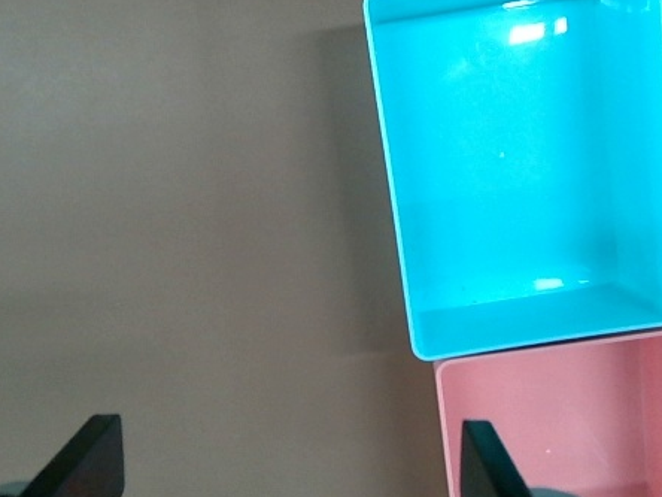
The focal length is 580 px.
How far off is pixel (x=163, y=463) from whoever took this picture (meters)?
About 0.643 meters.

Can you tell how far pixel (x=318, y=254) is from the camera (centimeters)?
Roughly 59.5 centimeters from the viewpoint.

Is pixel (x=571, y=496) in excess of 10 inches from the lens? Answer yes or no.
yes

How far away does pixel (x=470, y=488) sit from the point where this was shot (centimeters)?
Estimated at 14.0 centimeters.

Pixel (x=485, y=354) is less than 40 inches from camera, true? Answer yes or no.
yes

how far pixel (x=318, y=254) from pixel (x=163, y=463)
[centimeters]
Estimated: 29.1 centimeters.

